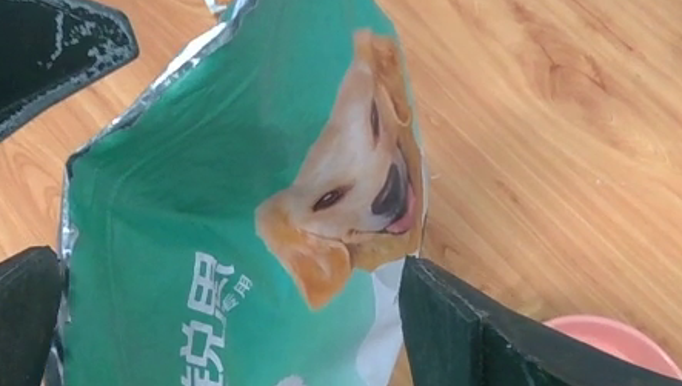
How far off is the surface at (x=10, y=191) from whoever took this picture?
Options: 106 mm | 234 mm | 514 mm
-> 514 mm
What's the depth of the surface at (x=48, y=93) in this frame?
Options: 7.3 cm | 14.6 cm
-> 14.6 cm
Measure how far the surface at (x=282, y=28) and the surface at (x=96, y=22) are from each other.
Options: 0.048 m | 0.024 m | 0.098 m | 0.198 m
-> 0.048 m
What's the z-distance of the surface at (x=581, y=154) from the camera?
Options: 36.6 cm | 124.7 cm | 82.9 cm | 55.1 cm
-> 55.1 cm
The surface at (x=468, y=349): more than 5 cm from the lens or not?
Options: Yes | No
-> Yes
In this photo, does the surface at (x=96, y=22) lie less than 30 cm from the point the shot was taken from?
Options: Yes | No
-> Yes
